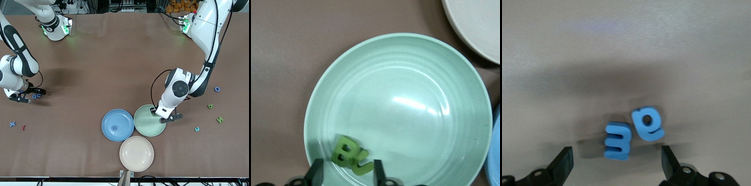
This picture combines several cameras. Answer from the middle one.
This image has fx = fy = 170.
Prompt: From the fingertips, how would one move along the gripper's axes to arrive at the green plate seen at <402, 88>?
(a) 59 millimeters right, 82 millimeters up, 37 millimeters forward
(b) 59 millimeters left, 82 millimeters up, 37 millimeters forward
(c) 59 millimeters left, 82 millimeters down, 37 millimeters forward
(d) 59 millimeters right, 82 millimeters down, 37 millimeters forward
Response: a

